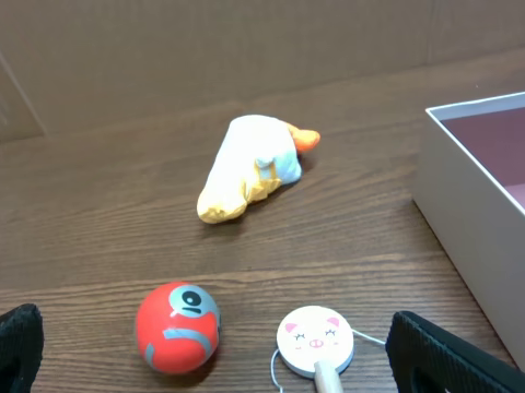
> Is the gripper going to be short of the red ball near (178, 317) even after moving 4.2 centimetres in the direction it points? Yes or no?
yes
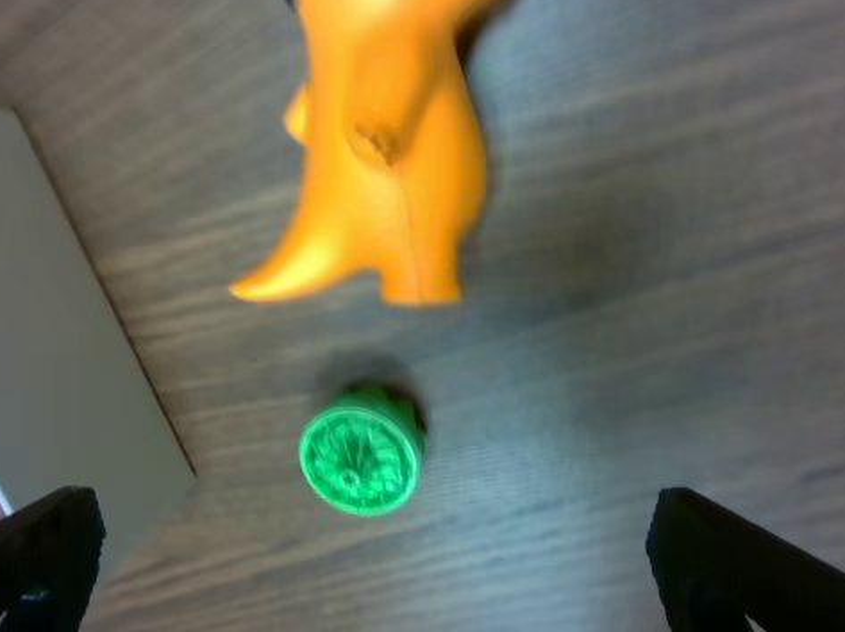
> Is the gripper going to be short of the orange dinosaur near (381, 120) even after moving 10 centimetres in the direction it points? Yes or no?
no
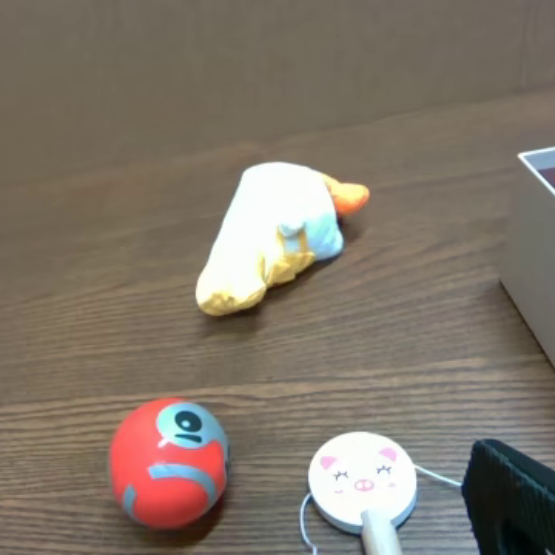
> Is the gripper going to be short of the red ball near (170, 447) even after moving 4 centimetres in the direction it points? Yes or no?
yes
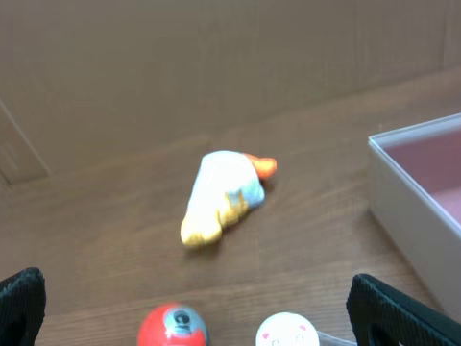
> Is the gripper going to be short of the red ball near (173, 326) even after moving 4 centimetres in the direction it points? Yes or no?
yes
